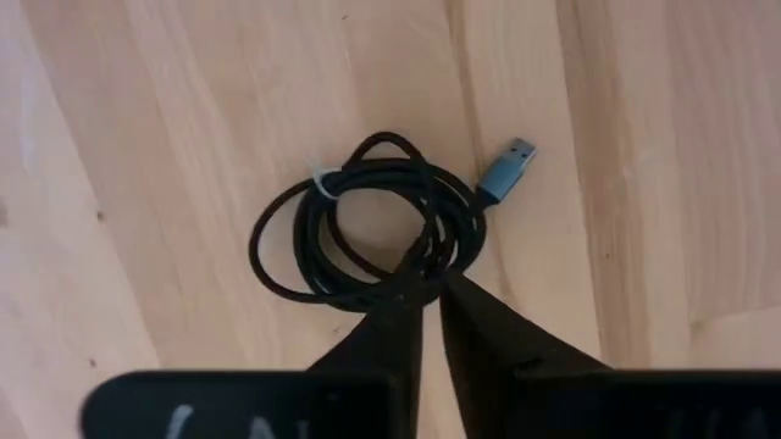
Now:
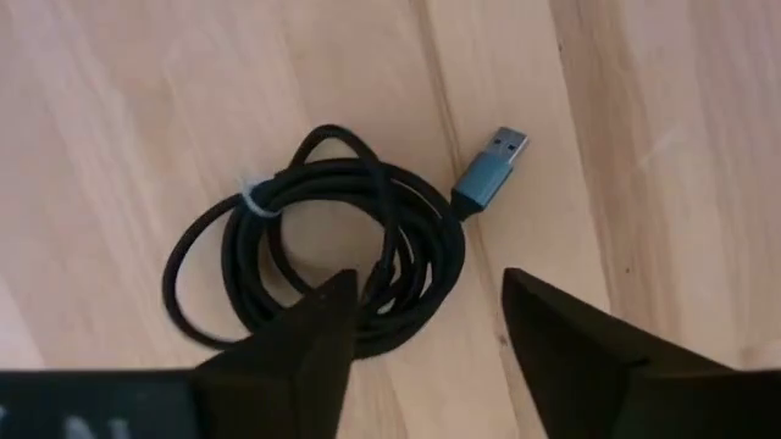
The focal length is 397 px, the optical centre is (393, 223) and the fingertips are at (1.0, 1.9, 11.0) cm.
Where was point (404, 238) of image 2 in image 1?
[438, 221]
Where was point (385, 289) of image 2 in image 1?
[419, 260]
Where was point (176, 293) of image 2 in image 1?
[257, 256]
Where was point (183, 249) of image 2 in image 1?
[265, 222]
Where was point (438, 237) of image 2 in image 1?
[465, 221]
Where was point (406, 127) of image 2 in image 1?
[442, 131]
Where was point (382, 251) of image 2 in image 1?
[417, 231]
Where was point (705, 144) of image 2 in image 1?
[675, 159]
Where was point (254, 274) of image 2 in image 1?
[317, 245]
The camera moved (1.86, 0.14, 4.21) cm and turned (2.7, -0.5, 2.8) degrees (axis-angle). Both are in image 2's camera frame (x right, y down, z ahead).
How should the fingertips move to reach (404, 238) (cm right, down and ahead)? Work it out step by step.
Match in image 1: (438, 221)
Lens distortion: small
Without the rotation = (438, 221) rotated by (-2.7, 0.5, -2.8) degrees = (442, 237)
Parallax in x = 442 - 404 = 38 px
Pixels from centre = 442 - 393 = 49 px
Depth = (focal length * move right - pixels from centre * move ahead) / parallax = (397 * 1.86 - 49 * 4.21) / 38 = (738.42 - 206.29) / 38 = 532.13 / 38 = 14.0 cm
Right of the camera = (x - centre x) * depth / focal length = (404 - 393) * 14.0 / 397 = 0.4 cm
Down from the camera = (y - centre y) * depth / focal length = (238 - 223) * 14.0 / 397 = 0.5 cm
Offset = (right, down, depth) - fingertips = (0.4, 0.5, 14.0) - (1.0, 1.9, 11.0) = (-0.6, -1.4, 3.0) cm
Between the fingers? no
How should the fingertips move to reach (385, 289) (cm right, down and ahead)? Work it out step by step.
Match in image 1: (419, 260)
Lens distortion: small
Without the rotation = (419, 260) rotated by (-2.7, 0.5, -2.8) degrees = (425, 278)
Parallax in x = 425 - 385 = 40 px
Pixels from centre = 425 - 393 = 32 px
Depth = (focal length * move right - pixels from centre * move ahead) / parallax = (397 * 1.86 - 32 * 4.21) / 40 = (738.42 - 134.72) / 40 = 603.7 / 40 = 15.1 cm
Right of the camera = (x - centre x) * depth / focal length = (385 - 393) * 15.1 / 397 = -0.3 cm
Down from the camera = (y - centre y) * depth / focal length = (289 - 223) * 15.1 / 397 = 2.5 cm
Offset = (right, down, depth) - fingertips = (-0.3, 2.5, 15.1) - (1.0, 1.9, 11.0) = (-1.3, 0.6, 4.1) cm
Between the fingers? no
